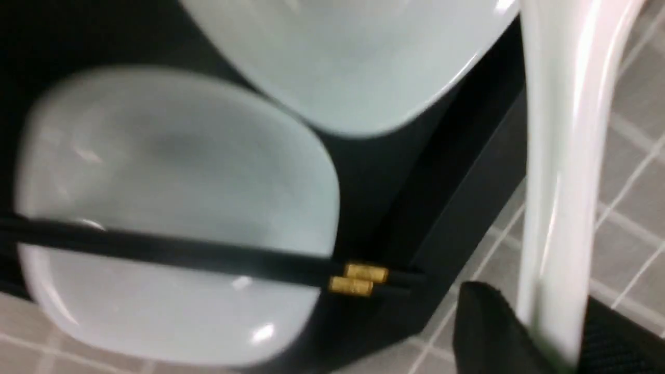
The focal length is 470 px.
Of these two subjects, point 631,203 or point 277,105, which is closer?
point 277,105

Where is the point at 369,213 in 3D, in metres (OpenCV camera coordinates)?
(0.013, 0.009, 0.227)

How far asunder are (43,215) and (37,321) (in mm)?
95

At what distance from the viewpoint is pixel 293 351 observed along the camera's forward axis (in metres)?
0.259

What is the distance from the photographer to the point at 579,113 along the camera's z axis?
0.101 meters

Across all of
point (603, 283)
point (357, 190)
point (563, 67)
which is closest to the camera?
point (563, 67)

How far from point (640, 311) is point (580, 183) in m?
0.226

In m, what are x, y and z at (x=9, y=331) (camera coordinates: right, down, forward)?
(-0.182, 0.074, 0.258)

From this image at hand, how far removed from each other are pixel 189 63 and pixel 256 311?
0.433ft

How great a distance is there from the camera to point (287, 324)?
0.254m

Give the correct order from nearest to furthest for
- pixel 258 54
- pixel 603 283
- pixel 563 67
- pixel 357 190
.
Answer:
pixel 563 67
pixel 258 54
pixel 357 190
pixel 603 283

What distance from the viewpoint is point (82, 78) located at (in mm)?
180

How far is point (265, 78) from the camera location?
0.179m

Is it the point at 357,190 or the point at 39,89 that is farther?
the point at 357,190

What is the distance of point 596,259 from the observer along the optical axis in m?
0.260

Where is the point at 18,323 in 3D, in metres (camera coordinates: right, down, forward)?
(-0.175, 0.069, 0.256)

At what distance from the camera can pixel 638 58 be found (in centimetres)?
21.5

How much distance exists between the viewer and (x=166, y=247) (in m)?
0.208

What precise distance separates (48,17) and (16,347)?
190mm

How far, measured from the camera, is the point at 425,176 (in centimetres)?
21.2

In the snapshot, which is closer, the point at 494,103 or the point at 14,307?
the point at 494,103

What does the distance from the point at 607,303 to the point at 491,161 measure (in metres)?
0.140

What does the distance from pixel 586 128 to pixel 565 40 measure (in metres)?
0.019
